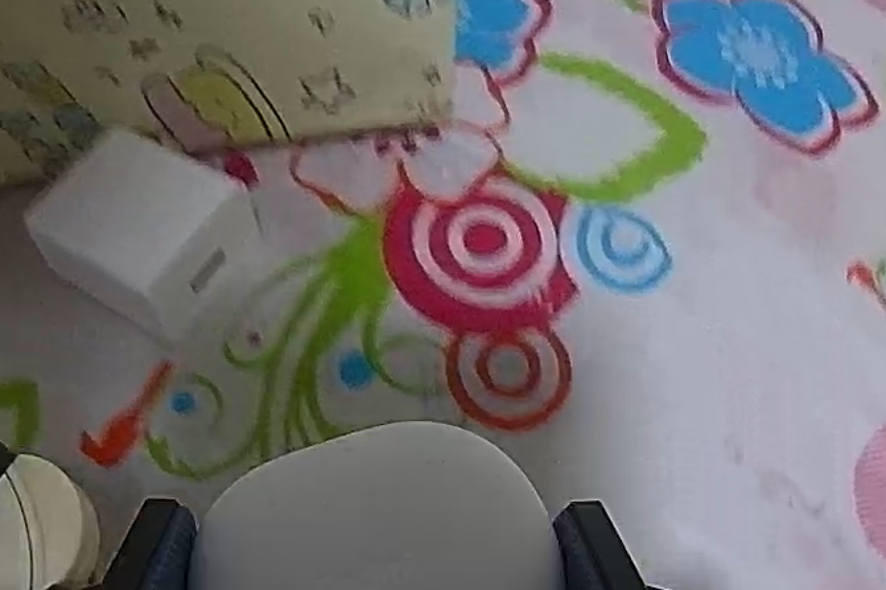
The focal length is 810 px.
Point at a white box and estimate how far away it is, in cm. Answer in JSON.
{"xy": [148, 229], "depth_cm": 18.9}
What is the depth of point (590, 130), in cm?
23.0
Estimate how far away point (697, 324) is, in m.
0.194
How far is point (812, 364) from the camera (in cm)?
18.6
